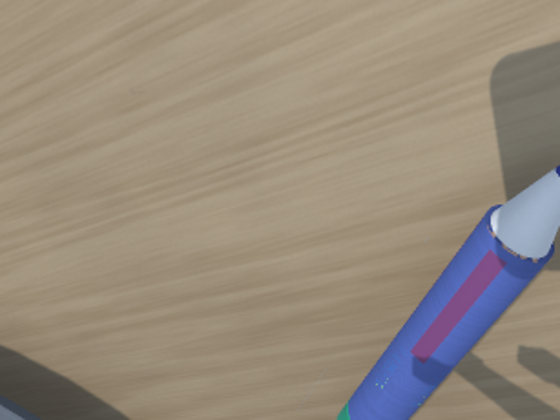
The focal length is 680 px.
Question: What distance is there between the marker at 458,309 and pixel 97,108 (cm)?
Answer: 9.4 cm

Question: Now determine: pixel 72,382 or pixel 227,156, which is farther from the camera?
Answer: pixel 72,382

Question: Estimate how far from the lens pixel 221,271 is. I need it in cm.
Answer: 18.4 cm

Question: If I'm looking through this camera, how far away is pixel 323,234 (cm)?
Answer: 16.5 cm

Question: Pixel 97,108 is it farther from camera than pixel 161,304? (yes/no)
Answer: no

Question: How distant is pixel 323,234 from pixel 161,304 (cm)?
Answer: 6.1 cm

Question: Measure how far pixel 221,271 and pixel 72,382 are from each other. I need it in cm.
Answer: 9.2 cm

